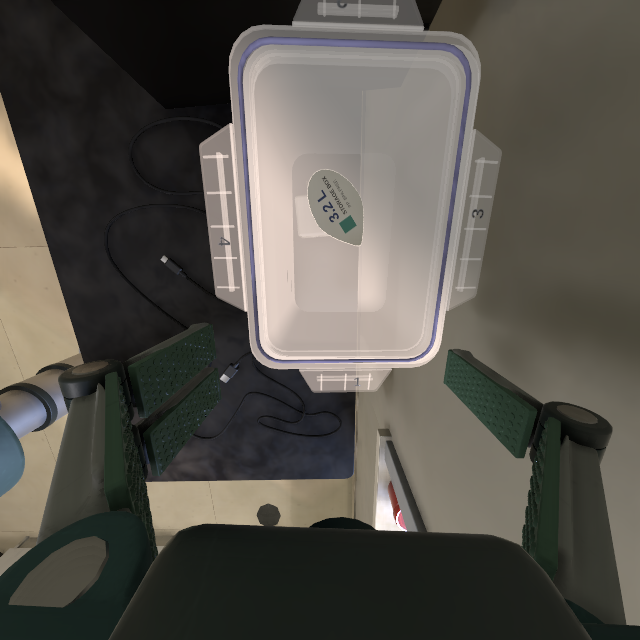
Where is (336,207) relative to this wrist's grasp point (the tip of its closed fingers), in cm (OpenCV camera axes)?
(0.5, -11.7, 0.6)

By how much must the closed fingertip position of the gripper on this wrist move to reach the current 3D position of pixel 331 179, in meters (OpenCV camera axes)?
(0.001, -0.135, 0.001)

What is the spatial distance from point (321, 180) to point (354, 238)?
48mm

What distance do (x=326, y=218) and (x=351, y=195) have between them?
24 millimetres

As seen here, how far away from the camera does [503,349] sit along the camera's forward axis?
0.697 feet

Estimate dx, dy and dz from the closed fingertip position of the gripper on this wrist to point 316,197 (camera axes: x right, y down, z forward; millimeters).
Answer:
(-10, -123, 4)

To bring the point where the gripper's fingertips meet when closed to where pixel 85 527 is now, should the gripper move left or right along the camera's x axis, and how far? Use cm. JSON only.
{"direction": "left", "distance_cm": 4.8}

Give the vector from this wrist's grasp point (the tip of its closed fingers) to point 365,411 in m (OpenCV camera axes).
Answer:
(0.168, 0.319, 0.743)

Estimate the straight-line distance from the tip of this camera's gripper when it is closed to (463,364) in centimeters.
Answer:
8.6

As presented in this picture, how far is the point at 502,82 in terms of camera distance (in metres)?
0.207

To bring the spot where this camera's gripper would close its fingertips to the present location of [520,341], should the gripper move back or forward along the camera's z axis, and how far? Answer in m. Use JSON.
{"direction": "forward", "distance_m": 0.021}

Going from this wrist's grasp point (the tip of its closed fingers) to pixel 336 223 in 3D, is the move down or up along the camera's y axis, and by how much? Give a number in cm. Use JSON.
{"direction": "up", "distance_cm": 10.6}

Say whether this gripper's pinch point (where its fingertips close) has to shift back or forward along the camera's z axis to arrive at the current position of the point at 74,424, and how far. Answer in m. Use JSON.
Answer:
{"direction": "back", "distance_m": 0.097}

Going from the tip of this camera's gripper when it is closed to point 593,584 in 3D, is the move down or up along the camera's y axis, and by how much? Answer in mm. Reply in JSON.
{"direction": "down", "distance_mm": 26}

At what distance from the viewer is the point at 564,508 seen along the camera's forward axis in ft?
0.203

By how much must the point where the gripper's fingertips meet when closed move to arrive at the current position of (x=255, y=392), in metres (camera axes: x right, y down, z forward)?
(-0.107, 0.080, 0.197)

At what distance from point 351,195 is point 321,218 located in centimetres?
2.7

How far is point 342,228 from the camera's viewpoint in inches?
7.21

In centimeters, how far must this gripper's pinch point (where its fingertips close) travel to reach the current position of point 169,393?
9.8

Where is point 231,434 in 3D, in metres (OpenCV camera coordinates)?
(-0.146, 0.189, 0.394)
